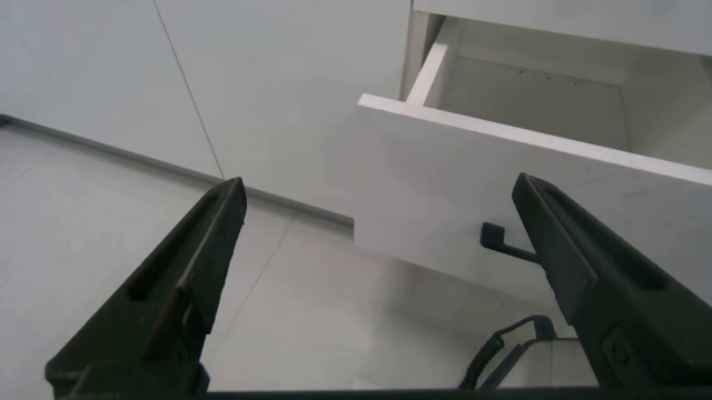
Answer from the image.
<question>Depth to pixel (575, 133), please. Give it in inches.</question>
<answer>Somewhere near 21.4 in.</answer>
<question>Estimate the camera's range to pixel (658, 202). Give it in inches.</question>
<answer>Its depth is about 10.7 in.</answer>
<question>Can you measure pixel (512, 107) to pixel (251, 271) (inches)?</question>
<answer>Roughly 22.9 in.</answer>
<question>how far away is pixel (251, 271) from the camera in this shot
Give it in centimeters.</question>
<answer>76.6 cm from the camera.</answer>
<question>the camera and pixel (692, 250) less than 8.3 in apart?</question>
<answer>No.</answer>
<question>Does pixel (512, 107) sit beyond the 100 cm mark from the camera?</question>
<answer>No.</answer>
